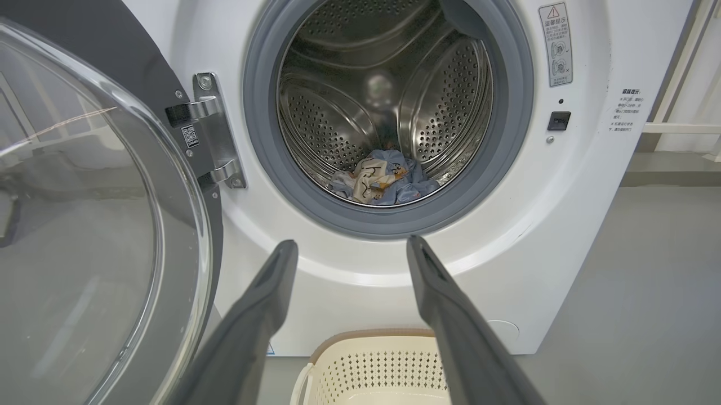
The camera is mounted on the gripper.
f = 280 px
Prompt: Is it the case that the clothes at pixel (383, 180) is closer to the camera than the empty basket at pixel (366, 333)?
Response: No.

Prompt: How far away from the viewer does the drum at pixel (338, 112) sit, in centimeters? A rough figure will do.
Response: 61 cm.

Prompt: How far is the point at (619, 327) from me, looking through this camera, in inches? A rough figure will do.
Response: 21 in.

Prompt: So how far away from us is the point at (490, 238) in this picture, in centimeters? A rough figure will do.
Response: 37 cm.

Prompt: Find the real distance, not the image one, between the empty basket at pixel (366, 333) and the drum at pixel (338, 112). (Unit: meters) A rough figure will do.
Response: 0.44 m.

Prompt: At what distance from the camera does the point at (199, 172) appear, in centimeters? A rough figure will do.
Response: 27 cm.

